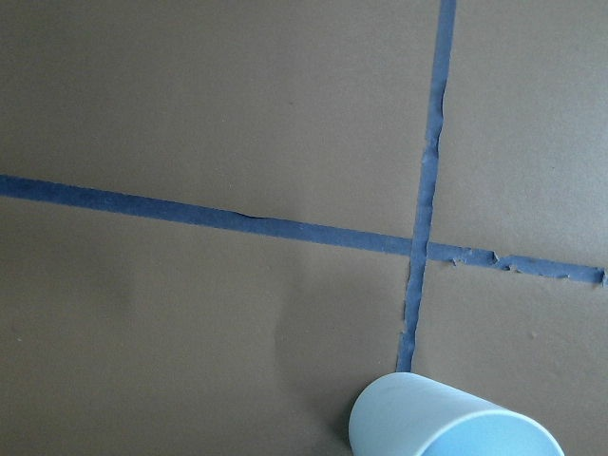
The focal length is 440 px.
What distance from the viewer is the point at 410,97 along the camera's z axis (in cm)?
24.7

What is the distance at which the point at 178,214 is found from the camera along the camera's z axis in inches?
8.70

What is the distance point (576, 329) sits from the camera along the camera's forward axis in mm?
268

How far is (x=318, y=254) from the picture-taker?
23.5 cm

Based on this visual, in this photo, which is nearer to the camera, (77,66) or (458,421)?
(458,421)

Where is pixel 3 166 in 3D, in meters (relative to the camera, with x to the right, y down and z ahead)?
(-0.140, -0.030, 0.204)

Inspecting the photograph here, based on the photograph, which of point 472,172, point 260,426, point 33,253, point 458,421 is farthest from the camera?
point 472,172

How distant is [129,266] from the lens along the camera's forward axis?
21.6 centimetres

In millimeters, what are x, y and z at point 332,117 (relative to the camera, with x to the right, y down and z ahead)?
(15, -61, 237)

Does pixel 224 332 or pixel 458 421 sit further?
pixel 224 332

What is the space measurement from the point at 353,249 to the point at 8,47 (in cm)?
19.4

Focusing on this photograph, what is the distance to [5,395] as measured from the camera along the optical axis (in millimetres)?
204

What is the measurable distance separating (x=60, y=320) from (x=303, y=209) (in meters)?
0.130

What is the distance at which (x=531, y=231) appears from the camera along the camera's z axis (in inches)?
10.32

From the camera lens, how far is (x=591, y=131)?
0.271 metres

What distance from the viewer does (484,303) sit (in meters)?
0.256

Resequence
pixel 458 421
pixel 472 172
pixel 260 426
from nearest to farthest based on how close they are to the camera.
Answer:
pixel 458 421 < pixel 260 426 < pixel 472 172

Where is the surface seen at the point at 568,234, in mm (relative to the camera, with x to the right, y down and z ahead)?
(160, 2, 267)

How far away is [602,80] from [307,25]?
0.188 m

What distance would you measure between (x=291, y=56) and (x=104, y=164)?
0.359 ft

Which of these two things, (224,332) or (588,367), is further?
(588,367)

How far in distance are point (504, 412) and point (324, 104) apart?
0.167m

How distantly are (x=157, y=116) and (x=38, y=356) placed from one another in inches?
5.03
